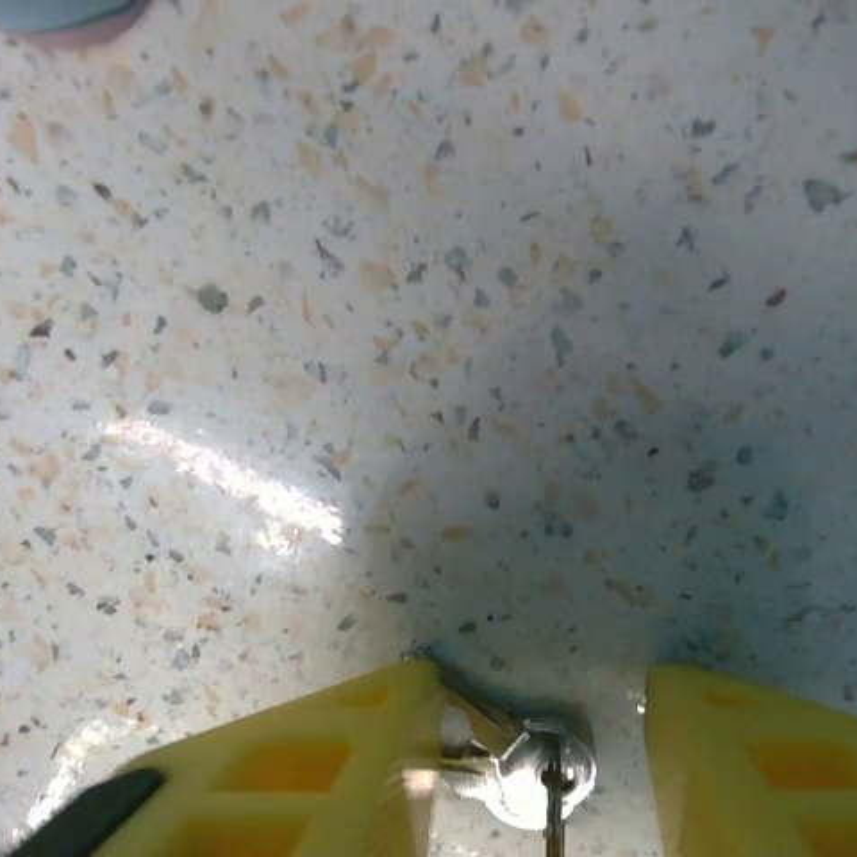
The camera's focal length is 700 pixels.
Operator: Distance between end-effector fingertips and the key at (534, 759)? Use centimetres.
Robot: 1.0 cm
